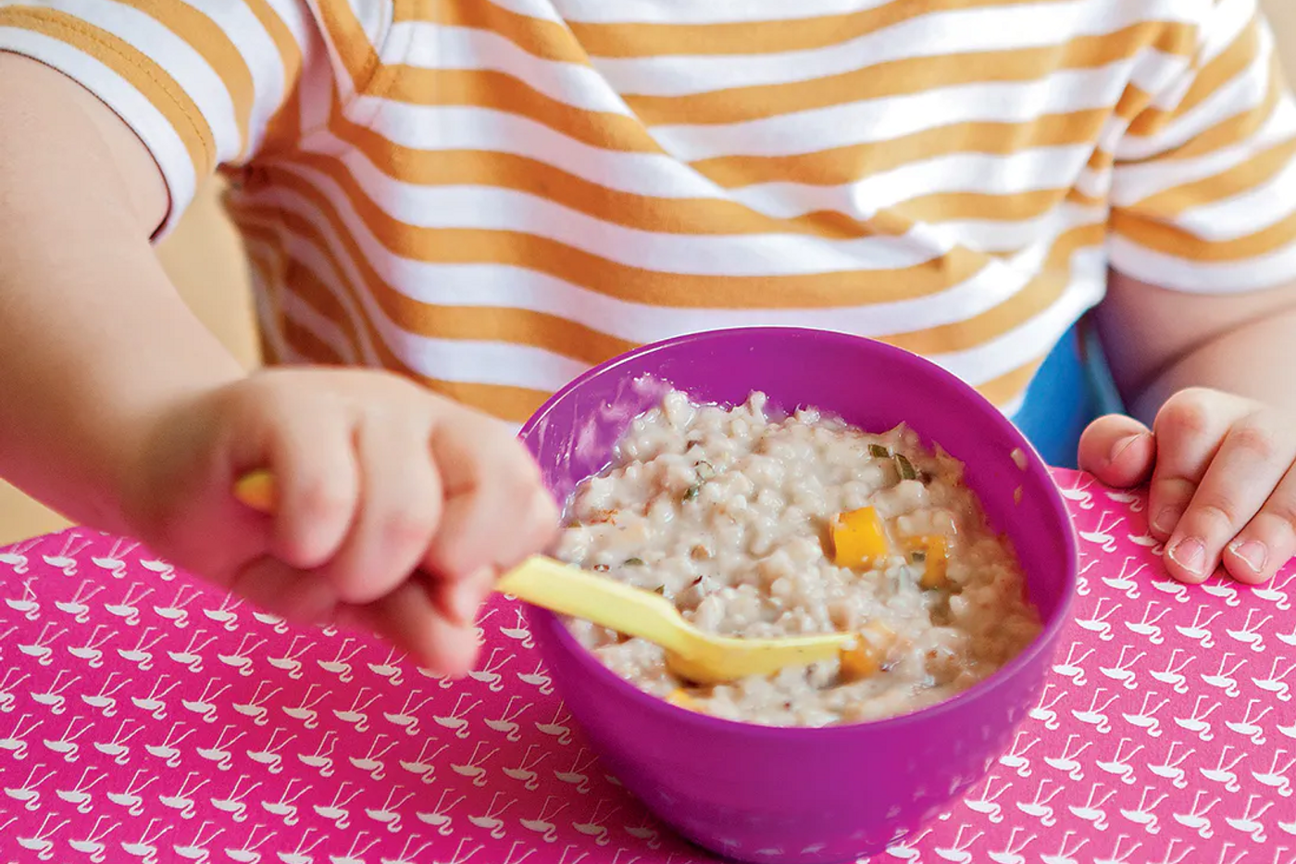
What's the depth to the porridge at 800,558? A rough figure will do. around 44 cm
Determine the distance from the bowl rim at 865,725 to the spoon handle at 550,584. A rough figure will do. around 7 cm
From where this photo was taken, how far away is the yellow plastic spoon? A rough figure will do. around 41 cm
